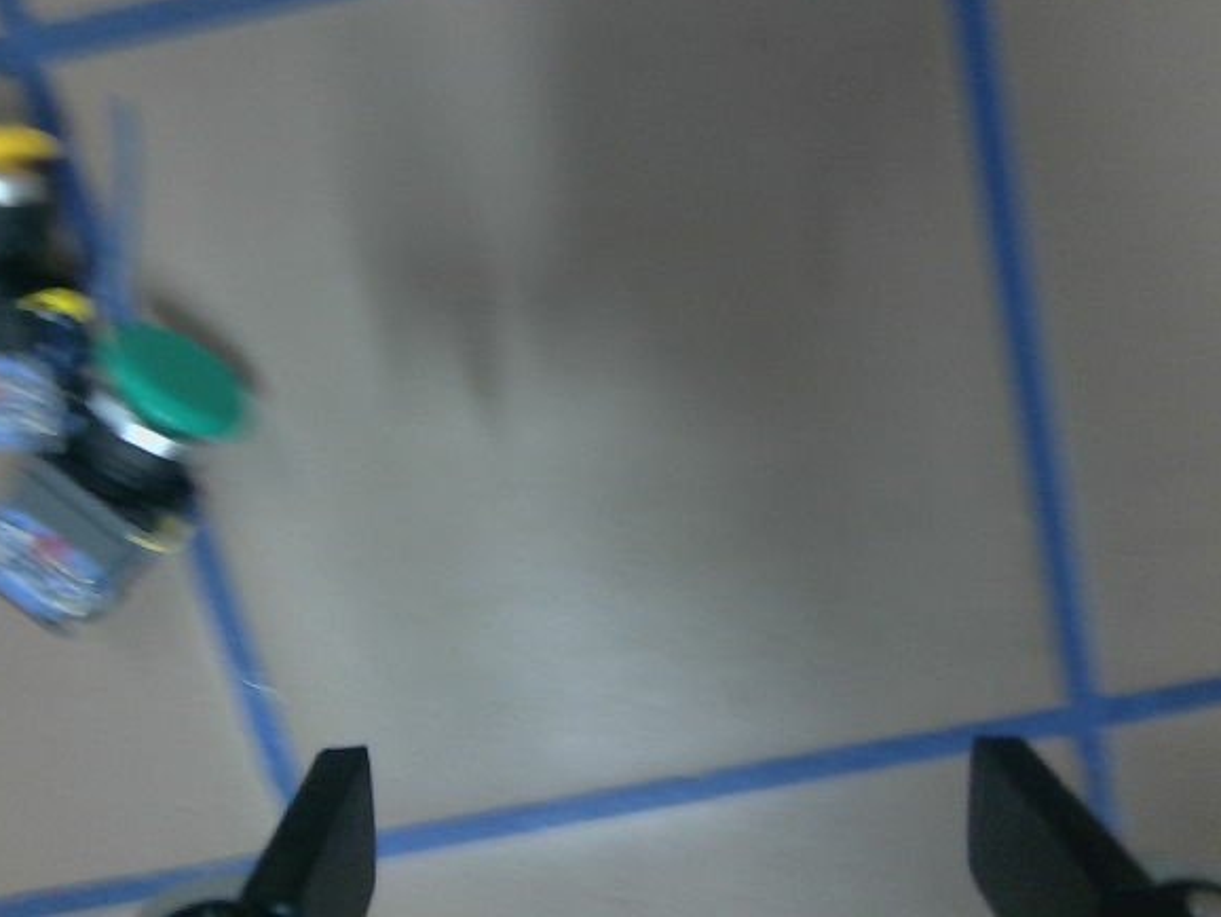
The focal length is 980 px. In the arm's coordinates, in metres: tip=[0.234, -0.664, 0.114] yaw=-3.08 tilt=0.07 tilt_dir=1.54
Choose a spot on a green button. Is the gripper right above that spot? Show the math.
Green button: pixel (170, 379)
Spot straight below the gripper: (635, 535)
Error right in the image ≈ -0.127 m
Error up in the image ≈ 0.049 m
Image right, in the arm's axes = (cos(yaw), sin(yaw)) = (cos(-3.08), sin(-3.08)) = (-0.998, -0.062)
Image up, in the arm's axes = (-sin(yaw), cos(yaw)) = (0.062, -0.998)
Move = error right × image right + error up × image up = -0.127 × (-0.998, -0.062) + 0.049 × (0.062, -0.998) = (0.130, -0.041) m
Goal = tip + move = (0.234, -0.664) + (0.130, -0.041) = (0.364, -0.705) m
Length of the move = √(0.130² + (-0.041)²) = 0.136 m
Lined up (within 0.02 m)? 0.136 ≥ 0.02, so no
